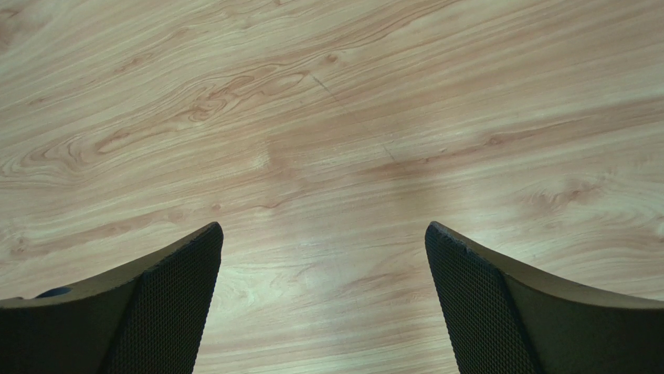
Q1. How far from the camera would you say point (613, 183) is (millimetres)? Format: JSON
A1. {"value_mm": 253}

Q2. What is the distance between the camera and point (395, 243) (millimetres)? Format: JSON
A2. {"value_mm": 292}

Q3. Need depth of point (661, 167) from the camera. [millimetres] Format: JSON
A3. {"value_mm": 247}

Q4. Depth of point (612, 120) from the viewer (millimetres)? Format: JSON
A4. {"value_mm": 255}

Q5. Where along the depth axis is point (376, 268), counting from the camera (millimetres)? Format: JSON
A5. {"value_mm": 296}

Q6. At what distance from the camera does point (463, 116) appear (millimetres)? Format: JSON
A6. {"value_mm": 282}

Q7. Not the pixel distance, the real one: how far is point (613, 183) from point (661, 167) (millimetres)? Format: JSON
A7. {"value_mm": 31}

